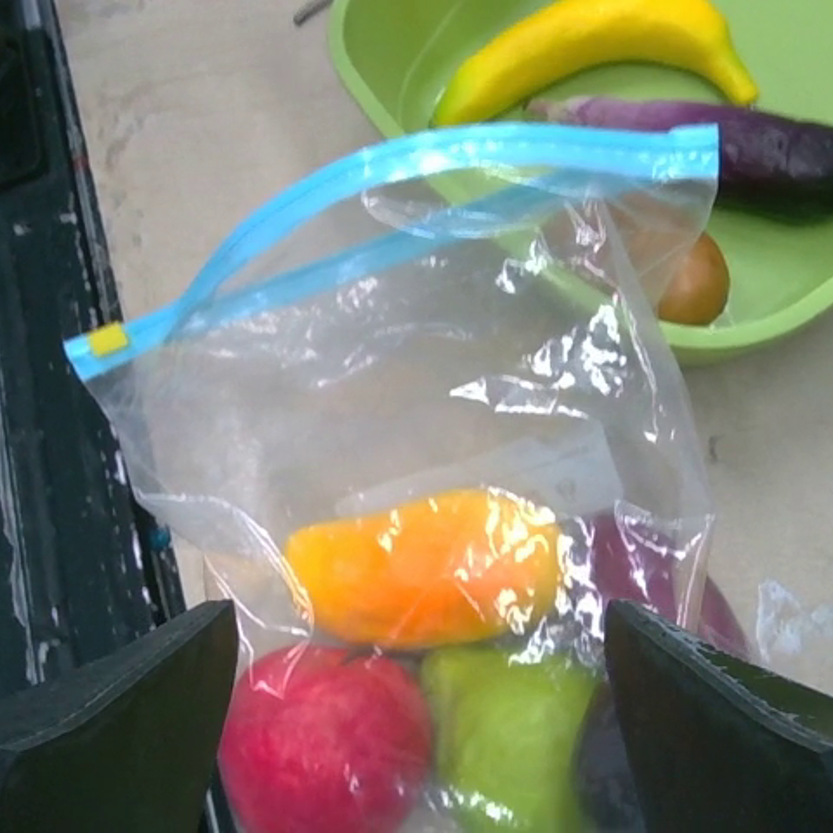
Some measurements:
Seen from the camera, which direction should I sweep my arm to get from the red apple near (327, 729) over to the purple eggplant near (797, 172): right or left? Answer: Right
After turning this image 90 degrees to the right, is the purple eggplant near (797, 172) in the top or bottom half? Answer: Bottom
